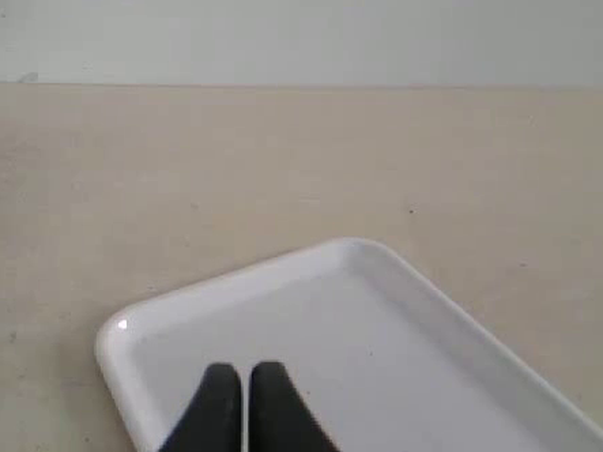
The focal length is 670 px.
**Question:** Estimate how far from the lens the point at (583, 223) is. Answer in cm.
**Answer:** The z-distance from the camera to the point at (583, 223) is 49.1 centimeters.

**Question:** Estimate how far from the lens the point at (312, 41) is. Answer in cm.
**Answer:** The z-distance from the camera to the point at (312, 41) is 63.7 centimeters.

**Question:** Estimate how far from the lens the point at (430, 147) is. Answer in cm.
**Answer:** The z-distance from the camera to the point at (430, 147) is 57.4 centimeters.

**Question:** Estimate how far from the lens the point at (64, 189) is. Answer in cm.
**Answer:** The z-distance from the camera to the point at (64, 189) is 49.2 centimeters.

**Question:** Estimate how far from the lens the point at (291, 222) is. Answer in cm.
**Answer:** The z-distance from the camera to the point at (291, 222) is 47.2 centimeters.

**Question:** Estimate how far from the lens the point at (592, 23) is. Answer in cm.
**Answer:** The z-distance from the camera to the point at (592, 23) is 64.1 centimeters.

